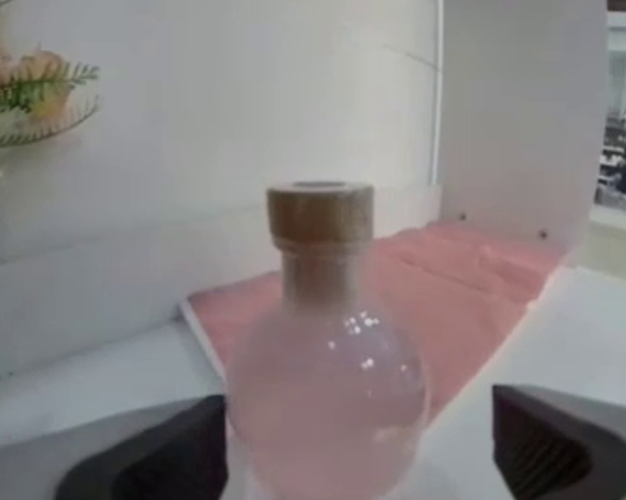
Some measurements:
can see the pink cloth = Yes
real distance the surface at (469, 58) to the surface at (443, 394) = 0.452 m
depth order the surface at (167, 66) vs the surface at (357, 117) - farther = The surface at (357, 117)
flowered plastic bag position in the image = Flowered plastic bag not found
